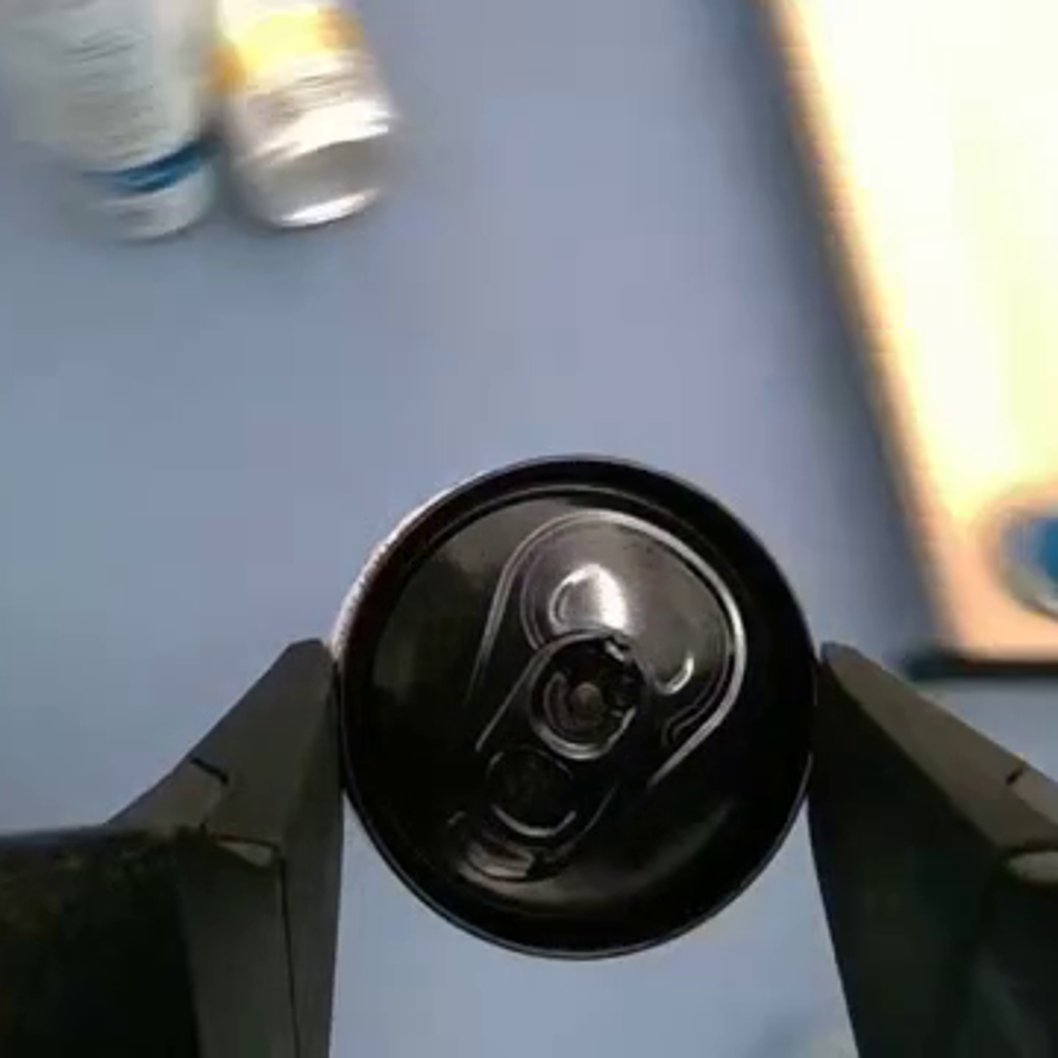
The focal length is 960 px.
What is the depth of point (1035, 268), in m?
0.35
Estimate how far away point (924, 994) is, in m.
0.08
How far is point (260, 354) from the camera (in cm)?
34.4
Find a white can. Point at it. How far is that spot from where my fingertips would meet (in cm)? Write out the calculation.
Where the fingertips would meet: at (588, 696), depth ~ 10.9 cm
White can: at (101, 60), depth ~ 25.6 cm
Ahead = object depth - fingertip depth = 25.6 - 10.9 = 14.7 cm
Right of the fingertips ~ -11.8 cm
Down from the fingertips ~ -14.7 cm
Straight-line distance = sqrt(ahead**2 + right**2 + down**2) = sqrt(14.7**2 + (-11.8)**2 + (-14.7)**2) = 23.9 cm
